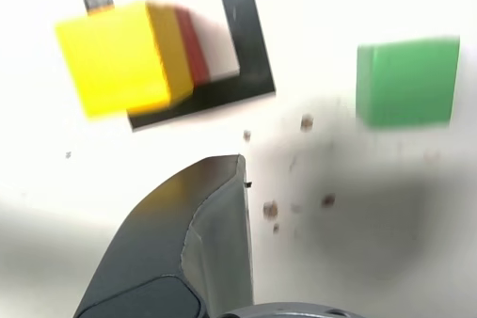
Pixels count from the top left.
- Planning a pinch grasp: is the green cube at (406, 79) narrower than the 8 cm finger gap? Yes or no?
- yes
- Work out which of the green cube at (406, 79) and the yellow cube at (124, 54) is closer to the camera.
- the yellow cube
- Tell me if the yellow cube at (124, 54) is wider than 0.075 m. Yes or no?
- no
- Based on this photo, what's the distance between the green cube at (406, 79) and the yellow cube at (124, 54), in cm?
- about 13.0 cm
